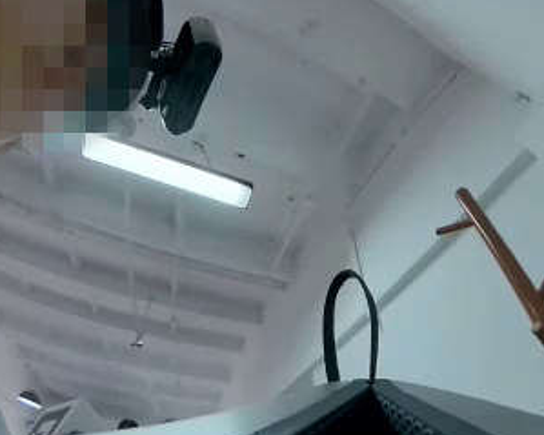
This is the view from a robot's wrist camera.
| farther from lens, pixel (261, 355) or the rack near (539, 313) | Pixel (261, 355) |
